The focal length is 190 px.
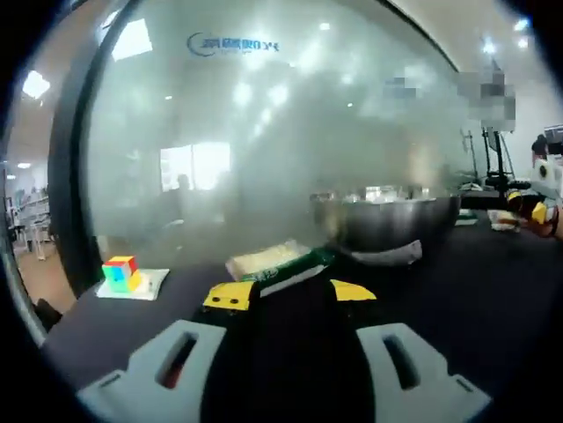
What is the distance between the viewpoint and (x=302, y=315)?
0.642ft

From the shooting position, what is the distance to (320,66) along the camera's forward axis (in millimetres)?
428

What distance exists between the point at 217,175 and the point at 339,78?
17.64 inches

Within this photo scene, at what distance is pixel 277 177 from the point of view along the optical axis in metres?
0.399

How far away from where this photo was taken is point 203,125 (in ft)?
1.086

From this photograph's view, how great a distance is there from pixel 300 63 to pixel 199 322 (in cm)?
55.8

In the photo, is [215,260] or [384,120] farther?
[384,120]

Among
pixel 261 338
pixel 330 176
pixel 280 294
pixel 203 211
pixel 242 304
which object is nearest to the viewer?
pixel 242 304

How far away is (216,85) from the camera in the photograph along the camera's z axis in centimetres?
33.0

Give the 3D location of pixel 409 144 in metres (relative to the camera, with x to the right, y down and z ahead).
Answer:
(0.491, -0.240, 0.601)

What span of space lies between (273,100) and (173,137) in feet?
0.773

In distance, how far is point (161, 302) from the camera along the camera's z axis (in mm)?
197

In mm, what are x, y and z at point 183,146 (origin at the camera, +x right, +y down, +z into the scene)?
(-208, -115, 319)

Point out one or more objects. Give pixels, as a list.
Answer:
- dark bench (493,308)
- steel bowl (387,222)
- coloured cube (121,272)
- bread (274,259)

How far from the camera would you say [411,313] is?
0.507 feet

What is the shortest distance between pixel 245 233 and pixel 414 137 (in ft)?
2.491

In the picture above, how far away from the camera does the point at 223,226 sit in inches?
14.35

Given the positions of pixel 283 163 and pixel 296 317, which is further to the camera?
pixel 283 163
